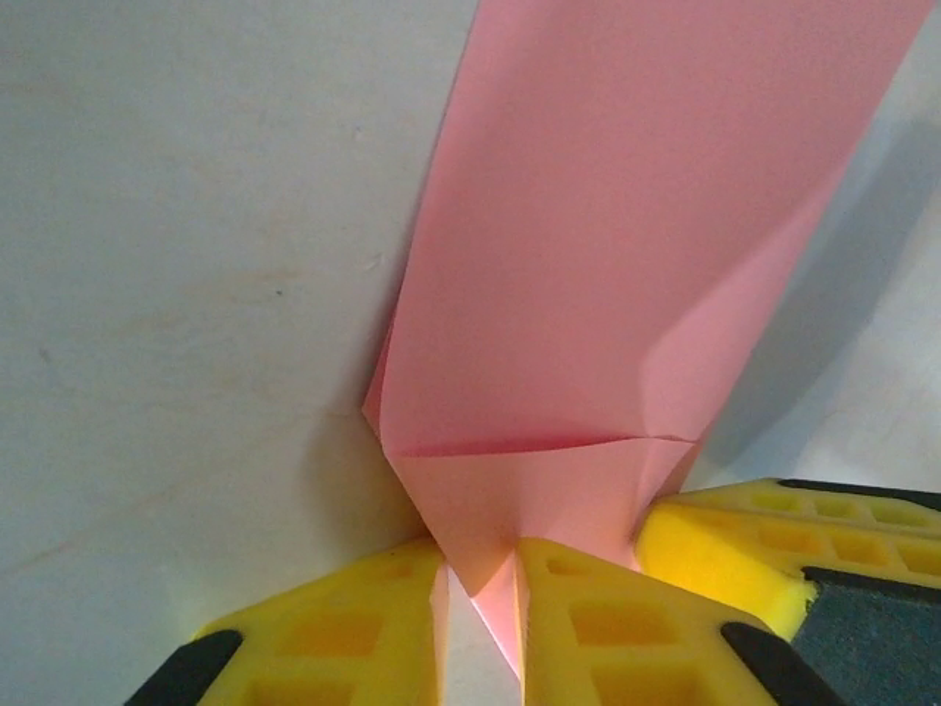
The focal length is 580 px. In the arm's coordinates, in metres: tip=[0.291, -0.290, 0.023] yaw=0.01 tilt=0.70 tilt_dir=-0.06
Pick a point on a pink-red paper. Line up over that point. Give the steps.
Pink-red paper: at (641, 155)
Going straight down, the gripper lands at: (473, 560)
Error right in the picture ≈ 0.034 m
Error up in the picture ≈ 0.061 m
Picture right, in the arm's axes = (cos(yaw), sin(yaw)) = (cos(0.01), sin(0.01)) = (1.000, 0.010)
Picture up, in the arm's axes = (-sin(yaw), cos(yaw)) = (-0.010, 1.000)
Move = error right × picture right + error up × picture up = 0.034 × (1.000, 0.010) + 0.061 × (-0.010, 1.000) = (0.033, 0.061) m
Goal = tip + move = (0.291, -0.290) + (0.033, 0.061) = (0.324, -0.229) m
Distance to move = √(0.033² + 0.061²) = 0.069 m
Lined up before moving (within 0.02 m)? 0.069 ≥ 0.02, so no
